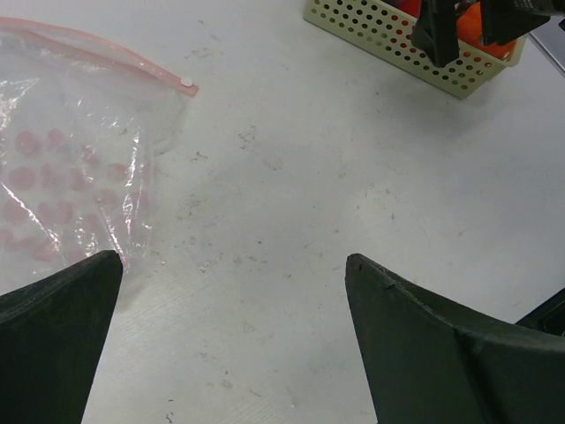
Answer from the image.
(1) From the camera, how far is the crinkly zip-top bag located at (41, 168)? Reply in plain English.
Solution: Roughly 40.7 centimetres from the viewpoint.
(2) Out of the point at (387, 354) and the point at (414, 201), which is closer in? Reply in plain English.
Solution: Pretty sure it's the point at (387, 354).
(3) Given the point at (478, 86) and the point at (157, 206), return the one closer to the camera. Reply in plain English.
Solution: The point at (157, 206), by the look of it.
